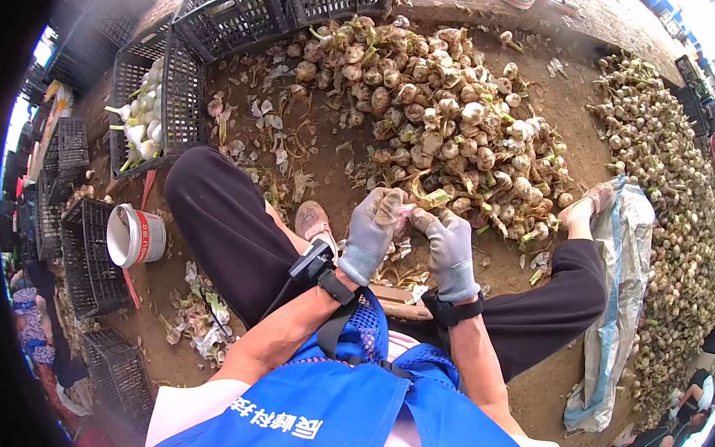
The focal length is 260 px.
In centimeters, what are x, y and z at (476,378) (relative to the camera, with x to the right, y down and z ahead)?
(15.4, 21.6, 27.8)

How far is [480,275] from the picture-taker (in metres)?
0.63

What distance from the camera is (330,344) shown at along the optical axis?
278 millimetres

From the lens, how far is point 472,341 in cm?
29.3

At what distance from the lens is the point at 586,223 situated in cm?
49.5

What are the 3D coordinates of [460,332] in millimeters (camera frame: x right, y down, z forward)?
(134, 149, 305)

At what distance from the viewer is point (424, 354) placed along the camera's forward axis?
11.66 inches

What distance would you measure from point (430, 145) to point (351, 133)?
0.24m

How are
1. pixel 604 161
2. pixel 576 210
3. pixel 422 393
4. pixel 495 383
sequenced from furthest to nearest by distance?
1. pixel 604 161
2. pixel 576 210
3. pixel 495 383
4. pixel 422 393

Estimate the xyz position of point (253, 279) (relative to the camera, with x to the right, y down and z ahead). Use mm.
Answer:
(-142, 76, 322)

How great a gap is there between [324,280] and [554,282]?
0.40m

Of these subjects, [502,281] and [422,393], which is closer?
[422,393]

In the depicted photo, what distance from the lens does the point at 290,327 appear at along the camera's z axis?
305 millimetres

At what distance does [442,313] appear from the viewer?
1.064ft

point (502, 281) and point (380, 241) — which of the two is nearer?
point (380, 241)

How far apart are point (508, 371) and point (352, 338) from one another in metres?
0.26

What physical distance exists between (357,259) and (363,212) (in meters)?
0.06

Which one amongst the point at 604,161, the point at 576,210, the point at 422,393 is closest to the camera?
the point at 422,393

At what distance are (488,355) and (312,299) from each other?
250 millimetres

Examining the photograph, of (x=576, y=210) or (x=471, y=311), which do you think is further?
(x=576, y=210)

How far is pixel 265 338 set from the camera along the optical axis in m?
0.30

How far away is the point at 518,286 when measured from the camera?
24.52 inches

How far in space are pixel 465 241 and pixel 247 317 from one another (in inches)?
12.77
